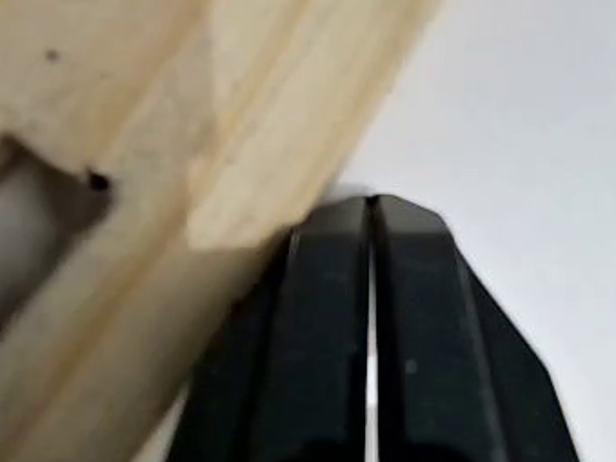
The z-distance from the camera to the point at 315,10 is 8.2cm.
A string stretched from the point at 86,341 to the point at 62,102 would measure 3.2cm.
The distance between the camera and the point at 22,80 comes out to 7.7cm.
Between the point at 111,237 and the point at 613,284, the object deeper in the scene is the point at 613,284.
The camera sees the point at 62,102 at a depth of 7.8cm.
